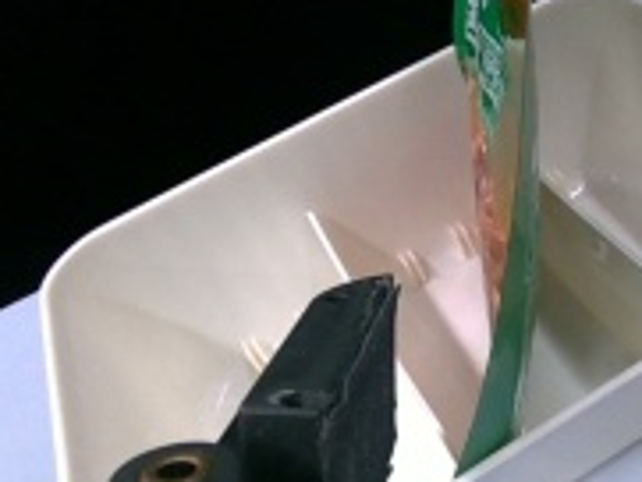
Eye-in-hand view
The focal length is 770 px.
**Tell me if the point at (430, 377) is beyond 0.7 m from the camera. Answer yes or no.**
no

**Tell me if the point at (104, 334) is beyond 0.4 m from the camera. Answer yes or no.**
no

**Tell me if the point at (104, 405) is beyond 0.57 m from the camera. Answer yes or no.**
no

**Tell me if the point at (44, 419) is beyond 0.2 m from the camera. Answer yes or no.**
yes

